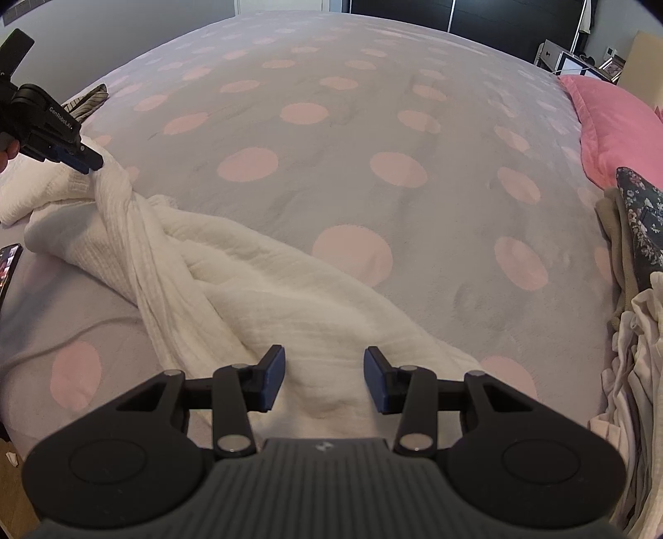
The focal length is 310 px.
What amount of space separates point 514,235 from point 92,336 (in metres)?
0.451

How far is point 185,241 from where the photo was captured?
9.31 inches

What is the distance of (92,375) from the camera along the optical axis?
202 millimetres

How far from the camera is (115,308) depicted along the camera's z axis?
23.3cm

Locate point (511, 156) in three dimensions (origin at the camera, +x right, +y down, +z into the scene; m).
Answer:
(0.293, -0.198, 0.408)

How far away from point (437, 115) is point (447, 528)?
1.818 ft

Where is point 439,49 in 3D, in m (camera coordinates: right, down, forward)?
(0.355, -0.740, 0.749)

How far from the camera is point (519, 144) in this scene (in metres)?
0.438

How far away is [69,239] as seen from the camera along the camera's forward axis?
24.0 centimetres

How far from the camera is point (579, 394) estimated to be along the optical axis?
0.213 metres

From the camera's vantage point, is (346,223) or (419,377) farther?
(346,223)

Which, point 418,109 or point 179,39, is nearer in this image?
point 418,109

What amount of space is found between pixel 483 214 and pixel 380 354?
280 mm

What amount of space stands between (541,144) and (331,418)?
60.8cm

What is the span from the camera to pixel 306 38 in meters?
0.705

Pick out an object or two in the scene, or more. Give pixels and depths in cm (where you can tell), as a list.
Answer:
- white garment [249, 299]: 17.3 cm
- pink pillow [613, 125]
- bed [373, 125]: 41.4 cm
- phone [7, 265]
- dark floral cloth [640, 216]

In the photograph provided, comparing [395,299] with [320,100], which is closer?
[395,299]

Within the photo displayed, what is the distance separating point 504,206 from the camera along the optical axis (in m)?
0.338
